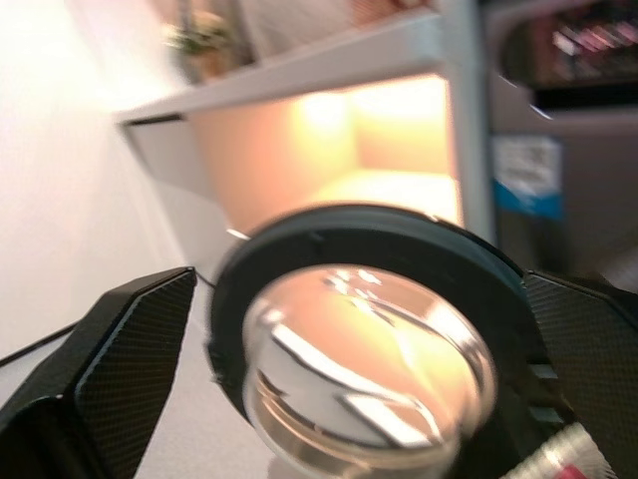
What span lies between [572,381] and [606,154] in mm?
292

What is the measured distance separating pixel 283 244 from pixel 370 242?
9.0 centimetres

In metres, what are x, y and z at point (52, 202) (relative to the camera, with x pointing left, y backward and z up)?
(0.974, -1.425, 0.159)

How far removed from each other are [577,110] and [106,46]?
1537 millimetres

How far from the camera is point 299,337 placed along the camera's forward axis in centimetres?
40.7

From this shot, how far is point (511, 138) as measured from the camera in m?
0.354

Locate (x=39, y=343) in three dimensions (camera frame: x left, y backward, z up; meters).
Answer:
(1.113, -1.552, -0.397)

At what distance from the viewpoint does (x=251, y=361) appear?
0.439 meters

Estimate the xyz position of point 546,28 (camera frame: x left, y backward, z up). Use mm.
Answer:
(-179, -299, 168)

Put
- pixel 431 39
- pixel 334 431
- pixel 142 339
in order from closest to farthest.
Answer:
pixel 142 339, pixel 431 39, pixel 334 431

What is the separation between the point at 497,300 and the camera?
1.215 feet

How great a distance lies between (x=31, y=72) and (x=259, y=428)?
4.711 feet

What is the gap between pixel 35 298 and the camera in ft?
4.923

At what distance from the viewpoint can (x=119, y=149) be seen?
4.861ft

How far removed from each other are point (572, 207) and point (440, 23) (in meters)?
0.197

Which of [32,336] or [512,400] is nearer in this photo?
[512,400]

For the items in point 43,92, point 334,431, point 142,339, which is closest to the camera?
point 142,339

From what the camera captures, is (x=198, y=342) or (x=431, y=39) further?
(x=198, y=342)

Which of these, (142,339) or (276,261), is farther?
(276,261)

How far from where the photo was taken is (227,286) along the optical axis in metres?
0.454

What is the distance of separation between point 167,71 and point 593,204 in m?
1.539

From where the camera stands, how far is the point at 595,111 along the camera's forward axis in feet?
0.977

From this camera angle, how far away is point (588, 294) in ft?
0.273
